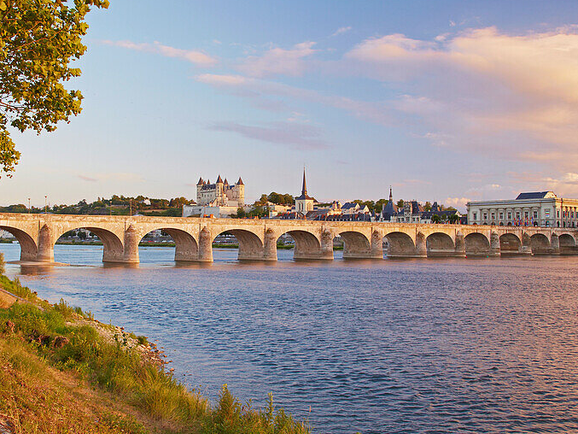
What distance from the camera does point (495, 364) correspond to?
61.8 feet

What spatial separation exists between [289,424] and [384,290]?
33.9 meters

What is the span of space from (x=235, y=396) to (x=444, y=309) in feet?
69.4

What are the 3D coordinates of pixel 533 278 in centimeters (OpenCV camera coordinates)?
(2401, 608, 5748)

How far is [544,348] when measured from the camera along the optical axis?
71.6 ft

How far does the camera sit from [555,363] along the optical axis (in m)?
19.3

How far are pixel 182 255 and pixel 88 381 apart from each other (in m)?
64.7

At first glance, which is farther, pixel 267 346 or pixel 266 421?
pixel 267 346

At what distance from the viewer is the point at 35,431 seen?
612 centimetres

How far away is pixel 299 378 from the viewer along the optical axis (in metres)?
15.8

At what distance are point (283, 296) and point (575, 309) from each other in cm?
1710

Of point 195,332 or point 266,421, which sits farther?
point 195,332

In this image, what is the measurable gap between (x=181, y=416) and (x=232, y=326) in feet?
47.6

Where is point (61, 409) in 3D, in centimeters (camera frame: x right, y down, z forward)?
(-332, 282, 787)

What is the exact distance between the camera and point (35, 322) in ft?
50.2

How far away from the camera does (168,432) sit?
29.9 ft

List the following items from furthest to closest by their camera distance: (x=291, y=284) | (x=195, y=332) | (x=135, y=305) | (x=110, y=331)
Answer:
(x=291, y=284) → (x=135, y=305) → (x=195, y=332) → (x=110, y=331)

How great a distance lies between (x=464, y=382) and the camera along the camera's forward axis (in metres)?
16.2

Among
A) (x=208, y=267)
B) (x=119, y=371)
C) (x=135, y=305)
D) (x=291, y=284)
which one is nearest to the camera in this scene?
(x=119, y=371)

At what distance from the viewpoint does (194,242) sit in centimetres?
7279

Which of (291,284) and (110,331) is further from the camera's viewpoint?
(291,284)

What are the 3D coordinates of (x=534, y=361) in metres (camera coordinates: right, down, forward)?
(8.14, 4.85, 19.41)

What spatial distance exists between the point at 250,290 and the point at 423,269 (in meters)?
35.4
